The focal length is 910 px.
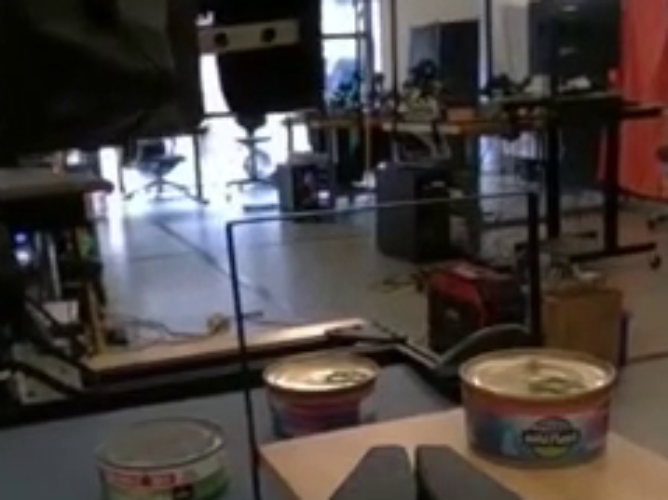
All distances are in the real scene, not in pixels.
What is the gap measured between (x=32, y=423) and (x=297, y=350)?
10.08 inches

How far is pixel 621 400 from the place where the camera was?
2894mm

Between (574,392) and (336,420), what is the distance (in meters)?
0.21

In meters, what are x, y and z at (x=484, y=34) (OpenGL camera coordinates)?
(0.833, 1.177, -5.150)

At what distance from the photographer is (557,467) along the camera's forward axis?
48.2cm

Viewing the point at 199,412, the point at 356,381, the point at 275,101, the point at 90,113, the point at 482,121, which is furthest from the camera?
the point at 482,121

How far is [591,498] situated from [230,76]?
0.886ft

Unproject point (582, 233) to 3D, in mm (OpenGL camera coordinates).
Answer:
(1348, 82, -4967)

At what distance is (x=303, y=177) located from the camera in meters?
4.96

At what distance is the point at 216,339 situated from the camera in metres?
0.88

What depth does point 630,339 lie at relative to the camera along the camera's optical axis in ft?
11.54

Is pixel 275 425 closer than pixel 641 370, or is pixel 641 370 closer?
pixel 275 425

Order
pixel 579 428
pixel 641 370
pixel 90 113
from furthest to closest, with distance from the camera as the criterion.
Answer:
pixel 641 370
pixel 579 428
pixel 90 113

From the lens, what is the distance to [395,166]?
4839mm

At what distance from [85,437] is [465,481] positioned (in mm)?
648

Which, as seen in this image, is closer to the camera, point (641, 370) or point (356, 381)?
point (356, 381)

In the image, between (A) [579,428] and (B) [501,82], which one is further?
(B) [501,82]

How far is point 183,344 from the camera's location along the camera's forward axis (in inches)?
34.09

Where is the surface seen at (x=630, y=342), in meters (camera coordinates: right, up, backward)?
(1.138, -0.359, -3.480)

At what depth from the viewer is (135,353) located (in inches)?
33.45

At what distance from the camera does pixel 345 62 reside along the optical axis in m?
5.23

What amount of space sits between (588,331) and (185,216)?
7.780 ft

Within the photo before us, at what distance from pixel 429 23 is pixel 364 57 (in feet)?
1.56
